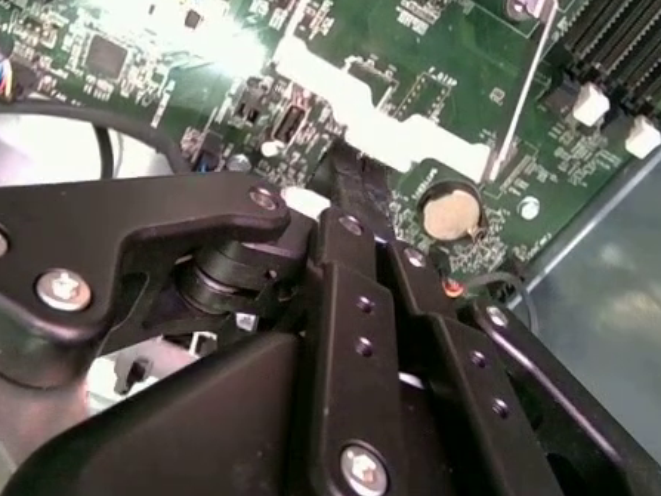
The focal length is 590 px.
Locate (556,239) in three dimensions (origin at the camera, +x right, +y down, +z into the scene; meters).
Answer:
(0.080, -0.003, 0.213)

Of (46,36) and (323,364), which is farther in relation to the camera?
(46,36)

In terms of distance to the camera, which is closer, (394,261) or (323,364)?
(323,364)

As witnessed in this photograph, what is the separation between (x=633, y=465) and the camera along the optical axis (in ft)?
0.312

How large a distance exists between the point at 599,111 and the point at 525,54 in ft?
0.090

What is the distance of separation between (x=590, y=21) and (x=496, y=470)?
141mm

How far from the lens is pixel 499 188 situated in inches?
7.97

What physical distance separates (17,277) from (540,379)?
0.289ft

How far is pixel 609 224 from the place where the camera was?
195 mm

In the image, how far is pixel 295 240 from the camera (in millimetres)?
118

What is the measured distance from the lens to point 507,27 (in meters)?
0.171

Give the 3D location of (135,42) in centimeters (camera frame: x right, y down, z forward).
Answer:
(-5.9, -6.2, 17.3)

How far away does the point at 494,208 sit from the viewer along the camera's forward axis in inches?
8.15

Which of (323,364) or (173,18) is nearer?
(323,364)

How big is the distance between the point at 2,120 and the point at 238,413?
0.585 ft

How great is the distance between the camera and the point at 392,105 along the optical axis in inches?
7.28

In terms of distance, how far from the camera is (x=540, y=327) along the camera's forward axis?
0.204 m

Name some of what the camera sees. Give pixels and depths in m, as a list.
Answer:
- coin cell battery (447, 209): 0.200 m
- green motherboard (422, 15): 0.169 m
